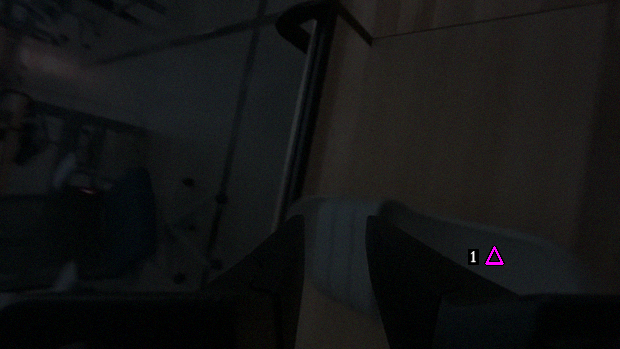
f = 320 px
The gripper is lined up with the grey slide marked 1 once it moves 12cm right and 8cm down.
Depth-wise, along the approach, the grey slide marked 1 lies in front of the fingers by 10cm.
